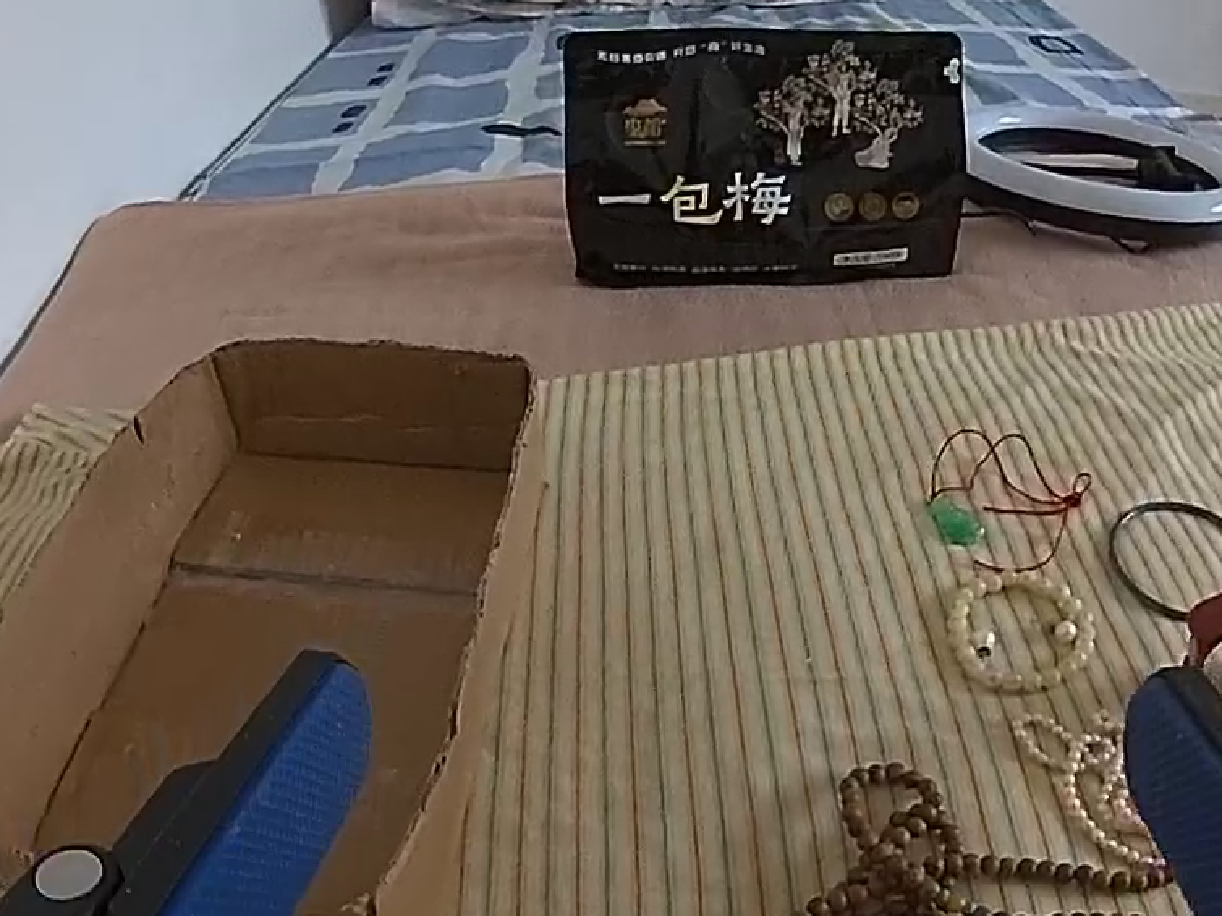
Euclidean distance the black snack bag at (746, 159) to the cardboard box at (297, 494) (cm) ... 31
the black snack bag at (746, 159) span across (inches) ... 6
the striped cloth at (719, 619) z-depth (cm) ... 38
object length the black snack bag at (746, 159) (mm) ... 233
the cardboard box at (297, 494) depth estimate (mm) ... 417
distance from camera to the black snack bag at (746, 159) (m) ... 0.57
